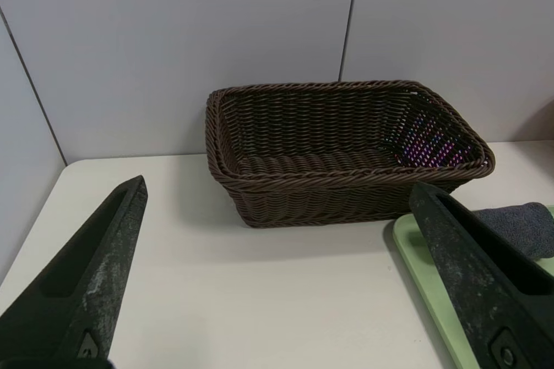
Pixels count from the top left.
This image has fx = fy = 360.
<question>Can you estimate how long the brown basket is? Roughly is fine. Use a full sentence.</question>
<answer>The physical length of the brown basket comes to roughly 29cm.</answer>
